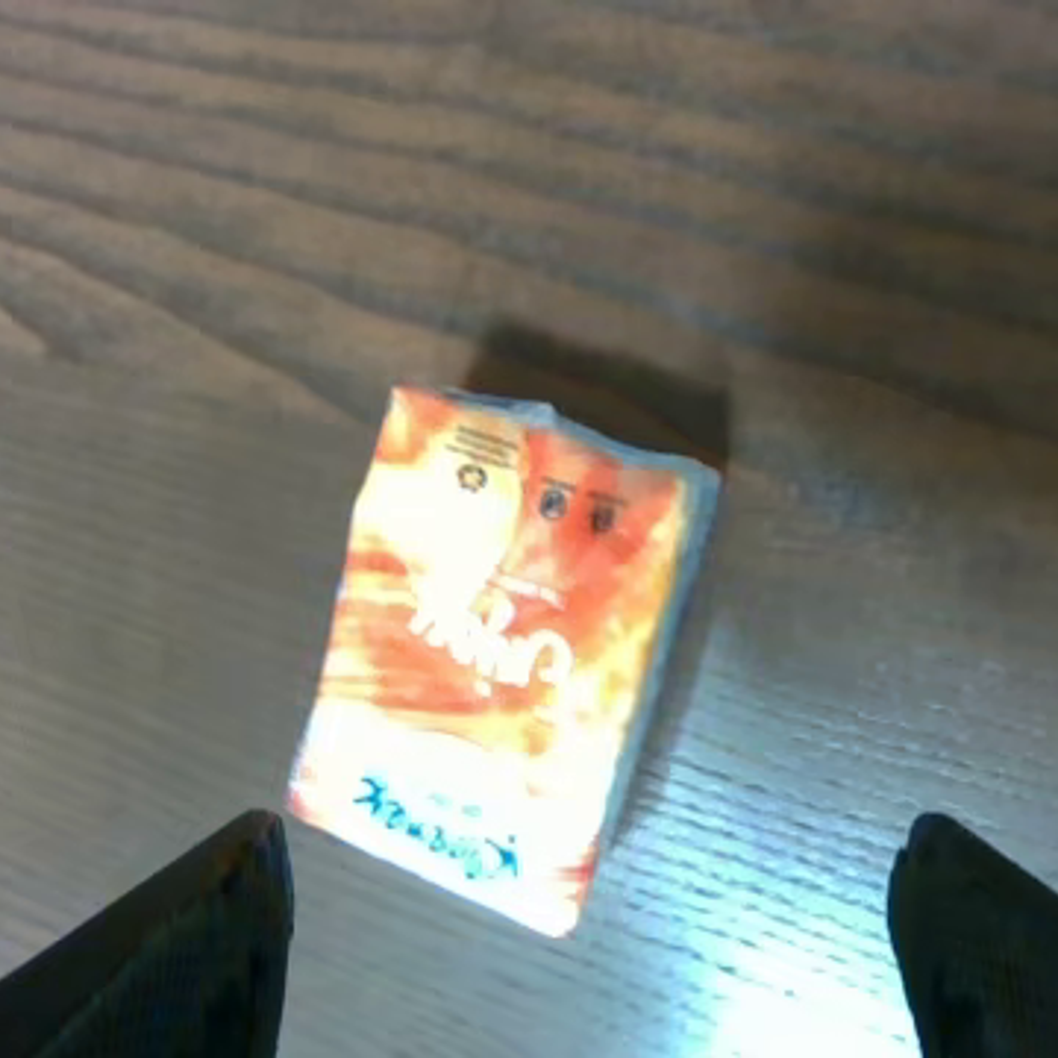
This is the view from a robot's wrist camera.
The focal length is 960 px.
Q1. How wide should I open the fingers to get around the orange packet @ (527, 533)? (Unit: inches) Answer in a sentence.
A1. That'd be about 2.0 inches.

Q2. What is the longest measurement of the orange packet @ (527, 533)? (Unit: inches) Tell me briefly.
A2. Best guess, 2.9 inches.

Q3. How far is the orange packet @ (527, 533) from where the picture was taken? (Unit: inches) Answer in a sentence.
A3. It's roughly 5.5 inches from the lens.

